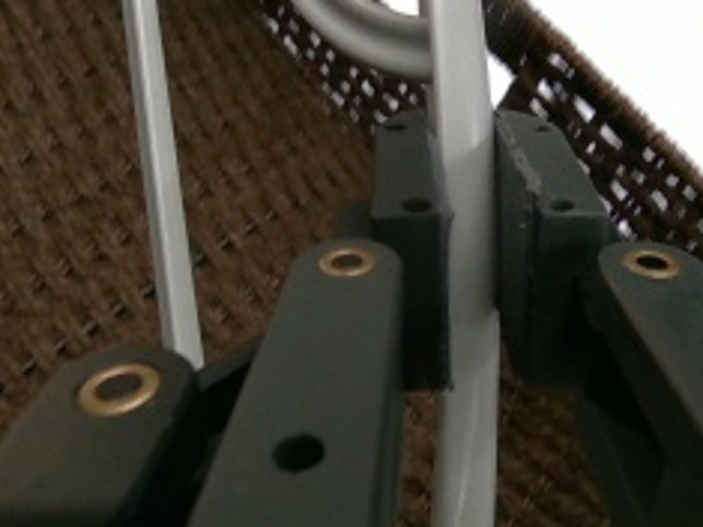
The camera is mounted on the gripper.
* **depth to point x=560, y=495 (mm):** 261
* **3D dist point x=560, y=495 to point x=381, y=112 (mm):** 184
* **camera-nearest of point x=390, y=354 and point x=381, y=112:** point x=390, y=354
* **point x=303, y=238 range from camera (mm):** 286
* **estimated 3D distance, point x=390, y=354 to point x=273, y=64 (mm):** 285
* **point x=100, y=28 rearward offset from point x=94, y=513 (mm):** 257
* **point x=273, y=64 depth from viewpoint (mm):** 325
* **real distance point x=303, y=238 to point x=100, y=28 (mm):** 139
